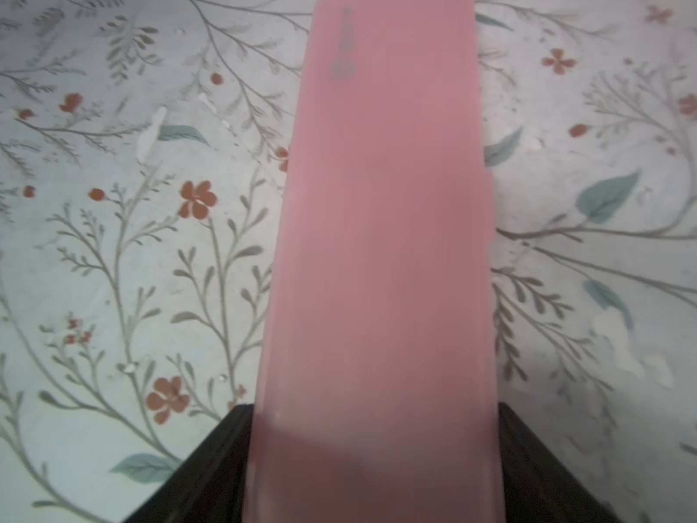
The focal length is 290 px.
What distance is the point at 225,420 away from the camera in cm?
8.9

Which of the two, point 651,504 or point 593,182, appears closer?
point 651,504

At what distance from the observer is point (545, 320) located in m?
0.10

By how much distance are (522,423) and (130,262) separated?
16.2 centimetres

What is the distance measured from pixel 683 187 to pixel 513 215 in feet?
0.23

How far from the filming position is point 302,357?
0.360 feet

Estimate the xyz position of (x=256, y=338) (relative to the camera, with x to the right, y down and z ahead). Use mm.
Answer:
(-36, 28, 118)

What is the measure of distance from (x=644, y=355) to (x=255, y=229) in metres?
0.16

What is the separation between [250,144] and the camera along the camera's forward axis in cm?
14.4

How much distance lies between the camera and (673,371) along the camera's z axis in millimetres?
94

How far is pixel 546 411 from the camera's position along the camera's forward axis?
97 millimetres

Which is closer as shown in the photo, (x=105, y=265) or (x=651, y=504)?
(x=651, y=504)

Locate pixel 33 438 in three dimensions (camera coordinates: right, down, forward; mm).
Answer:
(-120, 63, 121)

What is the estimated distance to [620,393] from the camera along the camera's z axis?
95mm

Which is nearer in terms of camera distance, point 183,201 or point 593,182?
point 593,182

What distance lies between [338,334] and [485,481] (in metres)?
0.07

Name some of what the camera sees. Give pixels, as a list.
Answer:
- pink pencil case [380, 225]

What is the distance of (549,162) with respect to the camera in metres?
0.12
